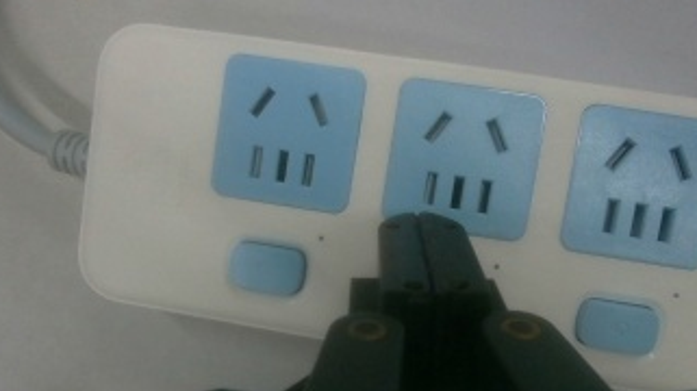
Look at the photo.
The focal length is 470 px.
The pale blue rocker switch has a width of 12 millimeters.
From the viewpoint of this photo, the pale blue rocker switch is 113 millimeters away.
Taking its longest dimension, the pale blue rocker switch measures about 18 millimeters.
